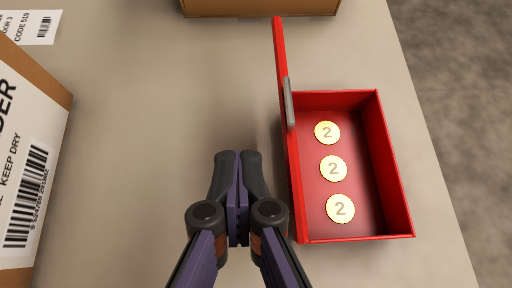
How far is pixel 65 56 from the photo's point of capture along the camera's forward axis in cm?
31.3

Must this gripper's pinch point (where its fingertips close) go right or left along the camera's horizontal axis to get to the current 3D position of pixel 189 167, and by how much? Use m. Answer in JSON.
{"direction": "left", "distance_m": 0.059}

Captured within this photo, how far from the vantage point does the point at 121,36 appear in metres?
0.327

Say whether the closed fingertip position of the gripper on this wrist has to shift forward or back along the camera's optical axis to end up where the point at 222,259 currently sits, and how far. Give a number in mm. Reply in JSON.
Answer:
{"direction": "back", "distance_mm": 31}

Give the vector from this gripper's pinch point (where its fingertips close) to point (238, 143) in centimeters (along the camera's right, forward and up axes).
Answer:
(-1.0, 14.5, 2.1)

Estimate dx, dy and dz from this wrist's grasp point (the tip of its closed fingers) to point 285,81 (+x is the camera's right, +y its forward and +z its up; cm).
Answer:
(2.5, 0.5, 5.3)

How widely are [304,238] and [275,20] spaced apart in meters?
0.132

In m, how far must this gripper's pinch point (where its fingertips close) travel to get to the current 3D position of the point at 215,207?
0.035

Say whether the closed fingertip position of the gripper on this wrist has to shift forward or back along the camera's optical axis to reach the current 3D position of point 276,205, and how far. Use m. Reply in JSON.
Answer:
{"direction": "back", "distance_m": 0.035}

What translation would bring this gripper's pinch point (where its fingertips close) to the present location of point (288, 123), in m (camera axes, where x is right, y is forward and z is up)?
(0.025, -0.003, 0.030)

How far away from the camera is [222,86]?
30.5cm

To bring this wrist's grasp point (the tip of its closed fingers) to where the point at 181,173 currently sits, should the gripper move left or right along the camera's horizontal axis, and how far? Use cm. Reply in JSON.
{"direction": "left", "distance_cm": 6.6}

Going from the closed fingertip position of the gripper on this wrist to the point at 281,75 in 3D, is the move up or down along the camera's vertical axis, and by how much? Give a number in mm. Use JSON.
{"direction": "up", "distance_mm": 60}

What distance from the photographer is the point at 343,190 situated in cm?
26.2

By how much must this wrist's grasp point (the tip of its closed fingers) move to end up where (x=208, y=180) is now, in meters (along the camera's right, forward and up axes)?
(-0.039, 0.129, -0.016)

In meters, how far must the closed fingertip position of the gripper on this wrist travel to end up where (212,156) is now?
0.143

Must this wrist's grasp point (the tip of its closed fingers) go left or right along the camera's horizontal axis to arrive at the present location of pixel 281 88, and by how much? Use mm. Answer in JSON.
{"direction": "right", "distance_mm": 23}

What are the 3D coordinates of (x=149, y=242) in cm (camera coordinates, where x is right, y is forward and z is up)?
(-9.7, 24.1, -9.0)
